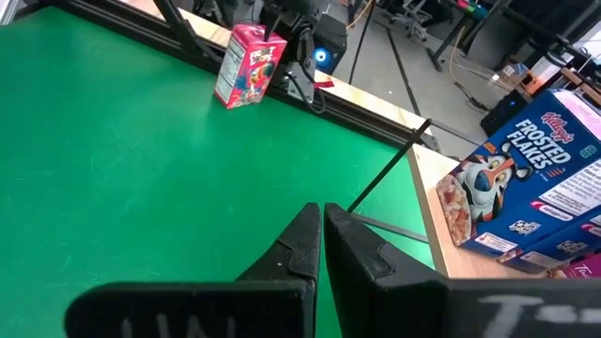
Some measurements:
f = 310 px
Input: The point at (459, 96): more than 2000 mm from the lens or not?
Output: Yep.
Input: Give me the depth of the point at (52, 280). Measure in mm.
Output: 250 mm.
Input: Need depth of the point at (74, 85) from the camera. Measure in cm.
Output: 39.2 cm.
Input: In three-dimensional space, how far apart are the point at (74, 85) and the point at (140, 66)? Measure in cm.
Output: 10.4 cm.
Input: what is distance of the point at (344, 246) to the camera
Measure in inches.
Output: 3.0 in.
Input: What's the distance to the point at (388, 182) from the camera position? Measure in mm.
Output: 529 mm.
